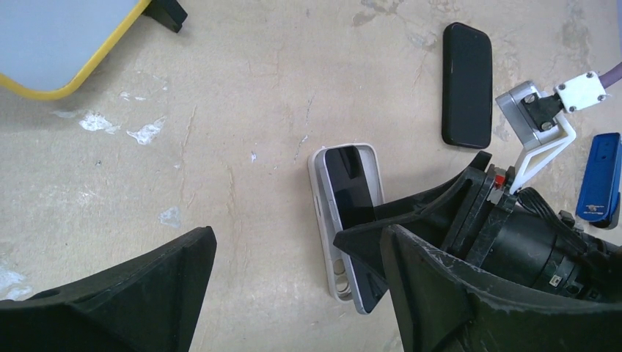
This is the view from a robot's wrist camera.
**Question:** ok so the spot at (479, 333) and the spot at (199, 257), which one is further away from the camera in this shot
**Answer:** The spot at (199, 257)

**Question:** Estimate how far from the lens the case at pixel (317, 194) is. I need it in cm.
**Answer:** Approx. 29.8 centimeters

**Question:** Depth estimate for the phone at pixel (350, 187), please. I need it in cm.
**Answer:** Approx. 30.0 centimeters

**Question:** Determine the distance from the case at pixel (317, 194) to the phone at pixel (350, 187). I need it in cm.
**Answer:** Approx. 3.3 centimeters

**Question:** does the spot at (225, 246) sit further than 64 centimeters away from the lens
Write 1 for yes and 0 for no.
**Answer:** 0

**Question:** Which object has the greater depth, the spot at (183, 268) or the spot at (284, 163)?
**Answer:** The spot at (284, 163)

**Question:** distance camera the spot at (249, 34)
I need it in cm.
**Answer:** Approx. 28.7 centimeters

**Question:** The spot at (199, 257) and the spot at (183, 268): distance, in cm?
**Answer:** Approx. 1.5 centimeters

